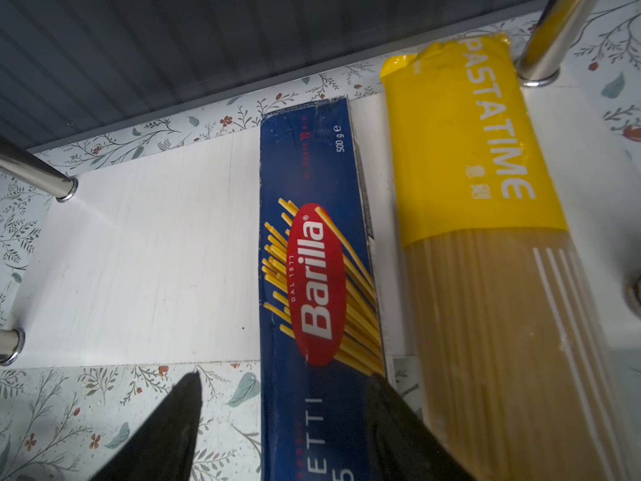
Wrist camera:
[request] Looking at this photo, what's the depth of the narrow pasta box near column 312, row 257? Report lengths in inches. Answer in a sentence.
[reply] The narrow pasta box near column 312, row 257 lies at roughly 5.9 in from the camera.
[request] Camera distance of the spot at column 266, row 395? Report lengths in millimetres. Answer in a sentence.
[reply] Looking through the camera, the spot at column 266, row 395 is about 136 mm away.
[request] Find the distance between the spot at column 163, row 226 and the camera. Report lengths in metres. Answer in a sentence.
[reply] Seen from the camera, the spot at column 163, row 226 lies at a depth of 0.231 m.
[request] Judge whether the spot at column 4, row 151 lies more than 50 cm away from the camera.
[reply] No.
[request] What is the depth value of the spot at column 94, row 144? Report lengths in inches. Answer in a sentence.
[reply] The distance between the lens and the spot at column 94, row 144 is 15.7 in.
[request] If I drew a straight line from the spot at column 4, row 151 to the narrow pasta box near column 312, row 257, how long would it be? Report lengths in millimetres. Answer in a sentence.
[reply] The spot at column 4, row 151 and the narrow pasta box near column 312, row 257 sit about 315 mm from each other.
